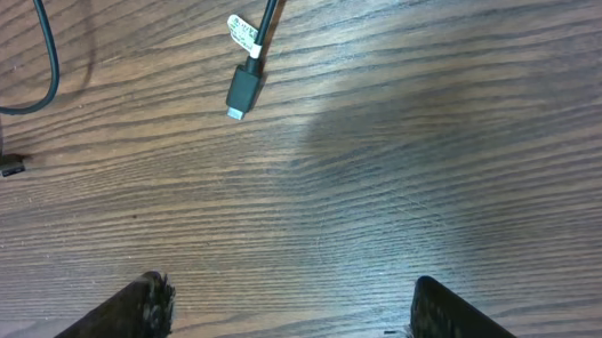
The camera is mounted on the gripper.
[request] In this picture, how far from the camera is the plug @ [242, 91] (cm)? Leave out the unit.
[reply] 17.4
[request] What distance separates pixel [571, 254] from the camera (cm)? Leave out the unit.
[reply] 16.9
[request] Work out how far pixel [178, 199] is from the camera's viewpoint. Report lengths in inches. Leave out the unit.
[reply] 8.4
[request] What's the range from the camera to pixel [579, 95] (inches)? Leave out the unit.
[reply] 5.8
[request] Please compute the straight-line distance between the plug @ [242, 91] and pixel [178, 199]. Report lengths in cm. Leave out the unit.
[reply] 8.0
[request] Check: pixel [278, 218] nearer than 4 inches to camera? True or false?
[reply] false
